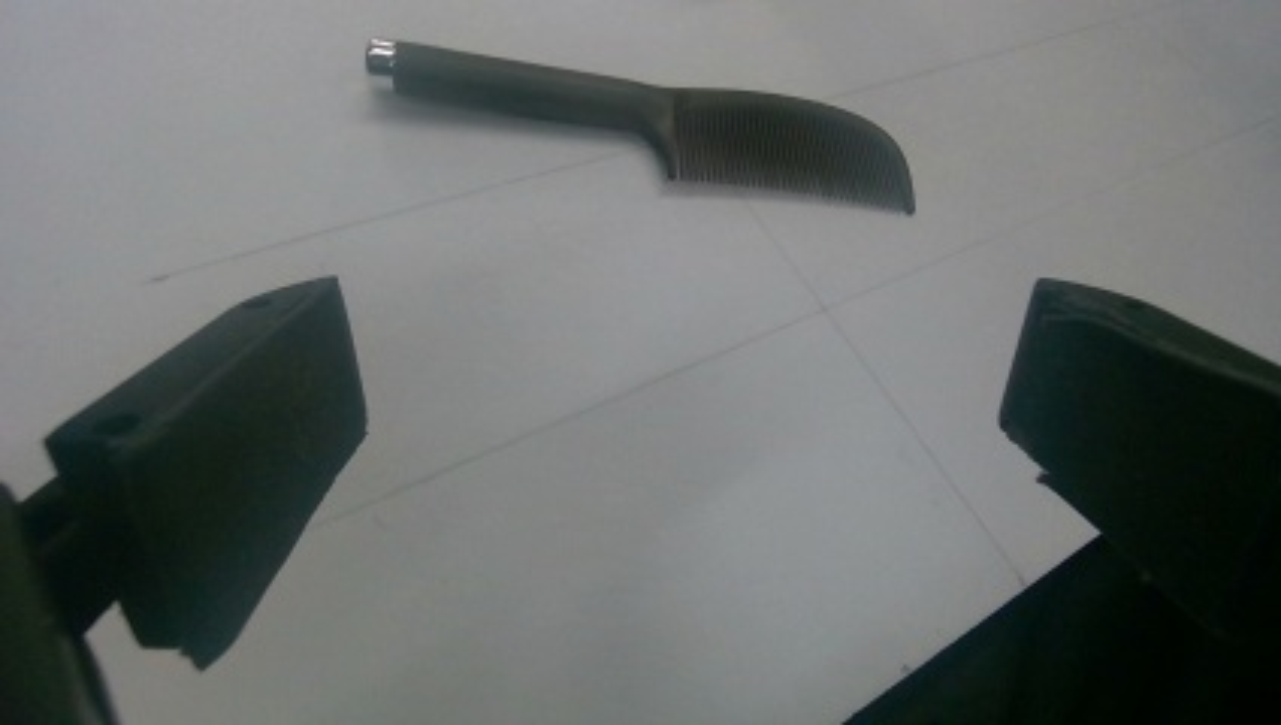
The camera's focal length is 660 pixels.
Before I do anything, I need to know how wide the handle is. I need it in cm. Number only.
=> 1.8
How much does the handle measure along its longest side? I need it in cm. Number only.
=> 11.3
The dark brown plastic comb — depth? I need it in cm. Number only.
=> 26.0
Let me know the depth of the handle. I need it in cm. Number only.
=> 24.1
